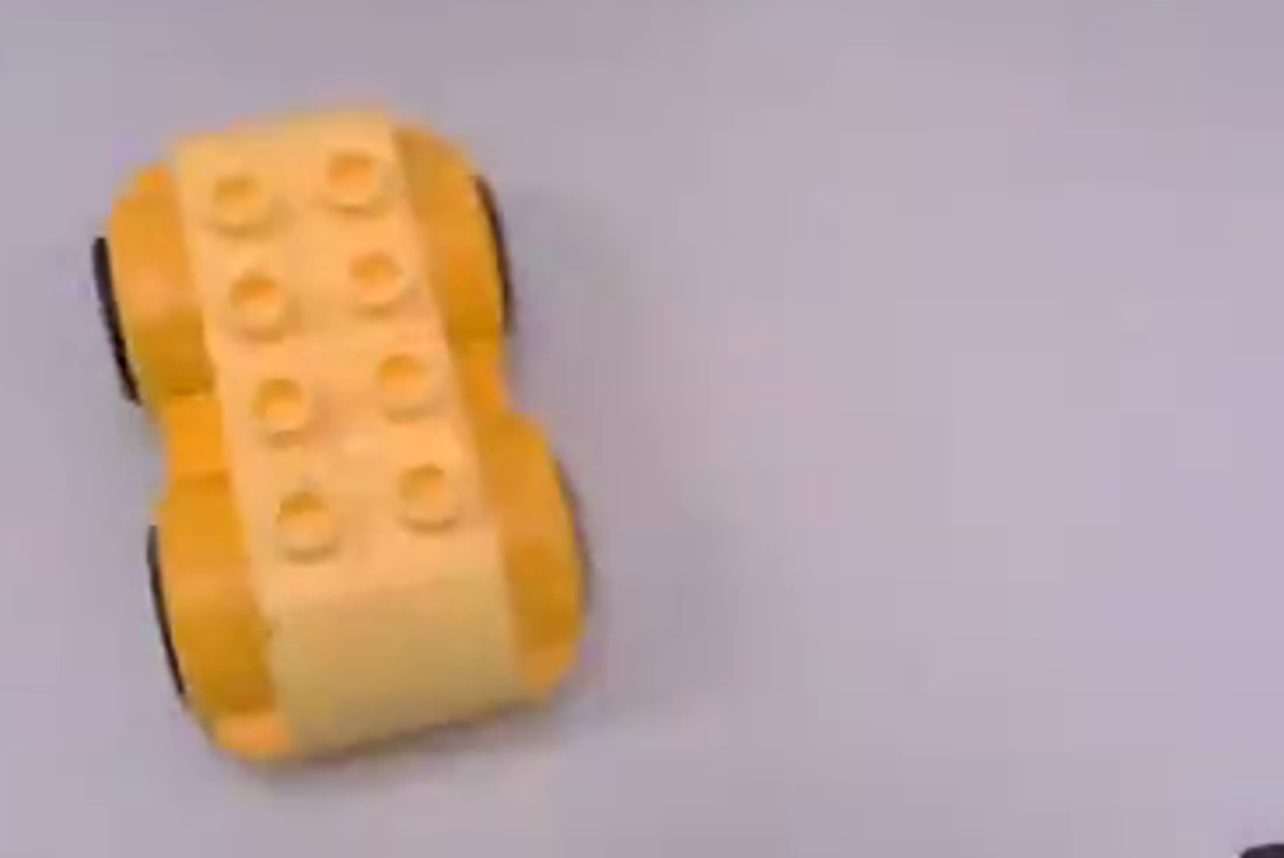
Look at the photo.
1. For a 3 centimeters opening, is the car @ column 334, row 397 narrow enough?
No
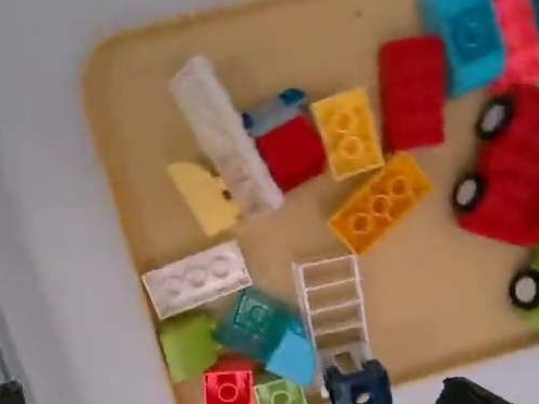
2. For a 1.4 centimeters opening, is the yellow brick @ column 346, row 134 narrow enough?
No
